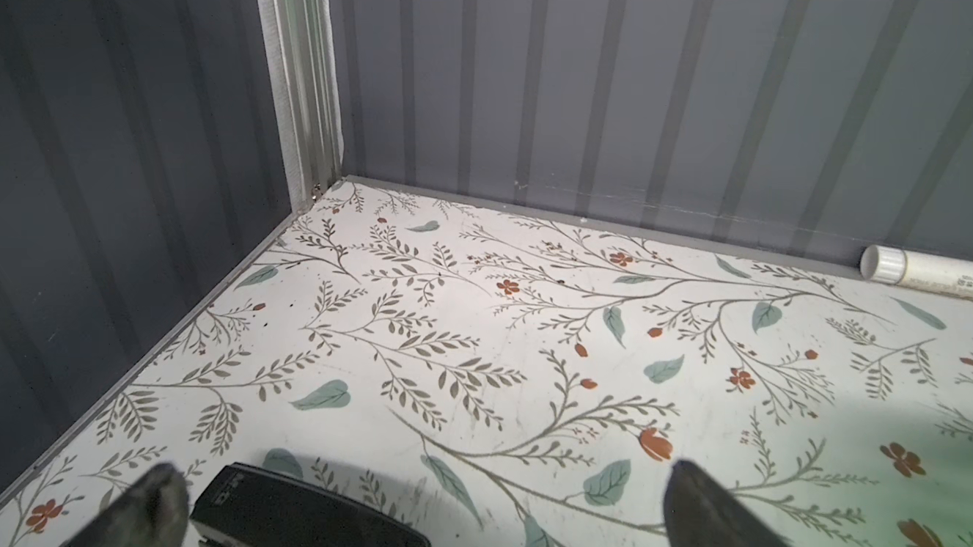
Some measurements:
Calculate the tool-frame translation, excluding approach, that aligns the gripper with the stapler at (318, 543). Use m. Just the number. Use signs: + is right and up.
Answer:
-0.035, -0.089
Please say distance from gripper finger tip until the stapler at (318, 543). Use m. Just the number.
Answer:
0.104
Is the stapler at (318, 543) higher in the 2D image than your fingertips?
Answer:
no
